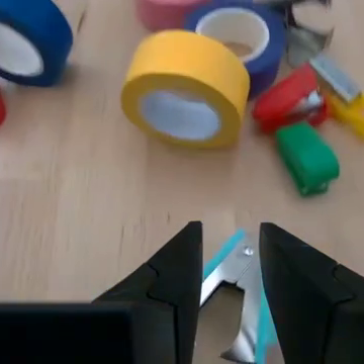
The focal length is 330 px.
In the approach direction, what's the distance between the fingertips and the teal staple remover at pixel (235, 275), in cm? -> The teal staple remover at pixel (235, 275): 3.6 centimeters.
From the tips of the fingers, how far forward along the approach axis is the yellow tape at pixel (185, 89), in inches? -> 2.0 inches along the approach axis.
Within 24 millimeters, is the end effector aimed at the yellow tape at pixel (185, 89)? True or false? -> False.
